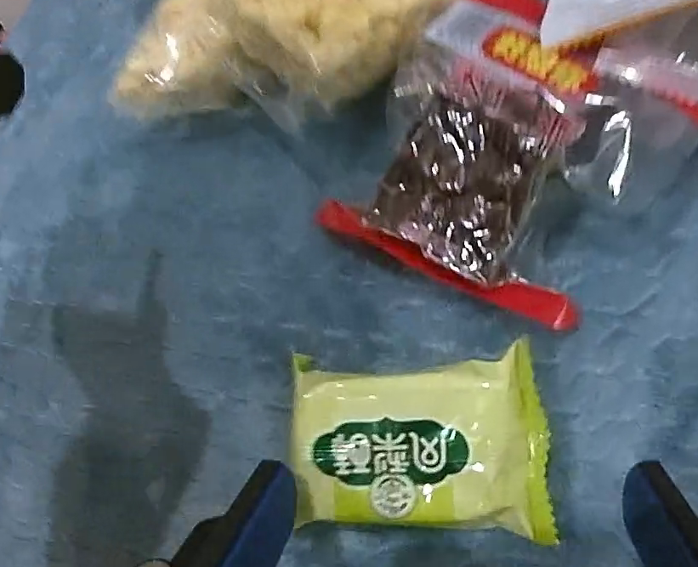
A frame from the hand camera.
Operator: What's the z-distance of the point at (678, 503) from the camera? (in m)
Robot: About 0.074 meters
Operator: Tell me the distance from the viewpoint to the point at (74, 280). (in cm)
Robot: About 20.2 centimeters
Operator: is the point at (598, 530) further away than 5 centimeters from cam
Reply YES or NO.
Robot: YES
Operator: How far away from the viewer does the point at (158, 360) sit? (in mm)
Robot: About 171 millimeters
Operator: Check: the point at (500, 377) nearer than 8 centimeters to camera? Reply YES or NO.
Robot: NO
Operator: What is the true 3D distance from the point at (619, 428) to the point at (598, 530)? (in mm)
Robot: About 26 millimeters
